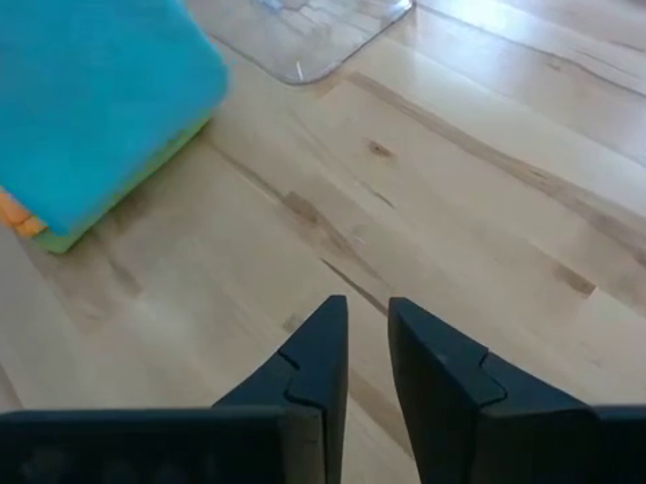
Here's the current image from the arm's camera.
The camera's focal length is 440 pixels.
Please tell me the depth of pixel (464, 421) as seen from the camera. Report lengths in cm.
6.4 cm.
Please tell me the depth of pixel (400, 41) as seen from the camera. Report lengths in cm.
34.7 cm.
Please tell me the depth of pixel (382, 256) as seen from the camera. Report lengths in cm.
25.6 cm.
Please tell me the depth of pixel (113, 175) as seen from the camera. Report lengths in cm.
27.6 cm.
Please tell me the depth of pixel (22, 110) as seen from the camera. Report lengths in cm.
22.7 cm.
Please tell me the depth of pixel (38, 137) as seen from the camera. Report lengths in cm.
23.7 cm.
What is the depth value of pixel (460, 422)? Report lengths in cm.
6.6 cm.
